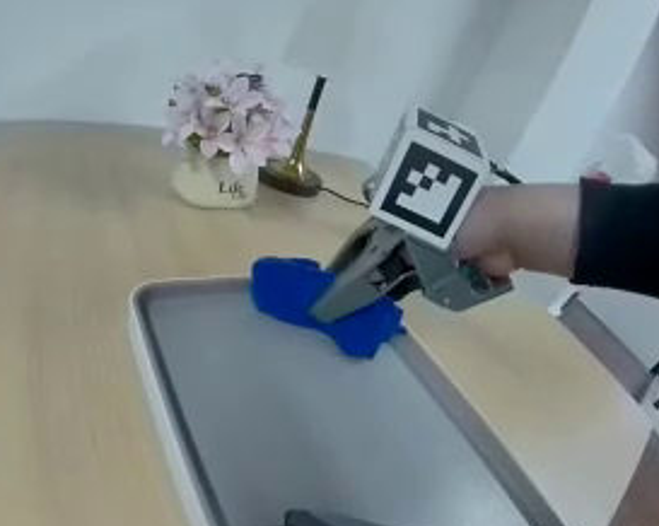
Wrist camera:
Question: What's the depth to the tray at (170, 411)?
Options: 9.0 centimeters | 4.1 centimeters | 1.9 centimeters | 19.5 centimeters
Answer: 19.5 centimeters

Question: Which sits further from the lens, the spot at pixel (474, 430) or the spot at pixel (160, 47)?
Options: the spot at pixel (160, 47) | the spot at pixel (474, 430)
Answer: the spot at pixel (160, 47)

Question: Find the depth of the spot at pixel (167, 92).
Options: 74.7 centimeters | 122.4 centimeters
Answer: 74.7 centimeters

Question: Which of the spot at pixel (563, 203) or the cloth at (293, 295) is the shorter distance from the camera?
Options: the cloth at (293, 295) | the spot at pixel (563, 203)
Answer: the spot at pixel (563, 203)

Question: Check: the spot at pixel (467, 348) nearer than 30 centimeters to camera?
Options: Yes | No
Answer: No

